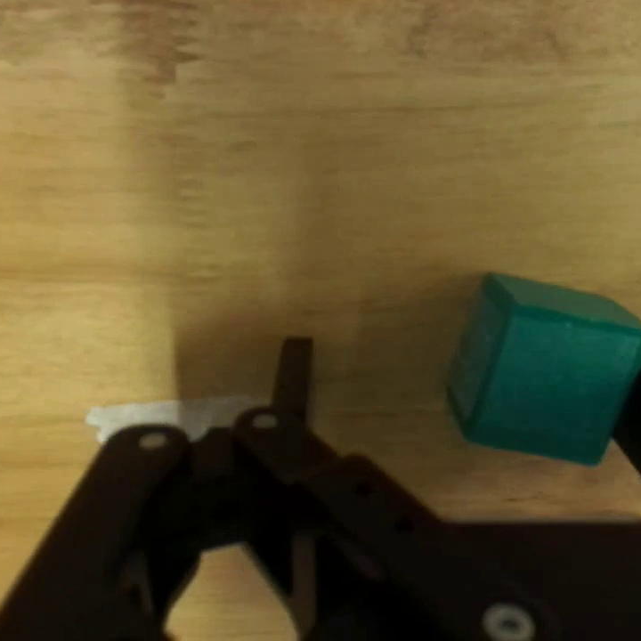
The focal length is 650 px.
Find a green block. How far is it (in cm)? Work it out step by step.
Location: (551, 357)
Opposite edges: (458, 349), (627, 391)
Size in the image = √((627 - 458)² + (391 - 349)²) = 174 px
Real size ≈ 3.9 cm
Depth = focal length · real size / size in the image = 650 · 3.9 / 174 = 14.6 cm
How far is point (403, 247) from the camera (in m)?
0.16
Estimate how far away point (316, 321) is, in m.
0.16
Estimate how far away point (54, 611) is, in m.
0.08
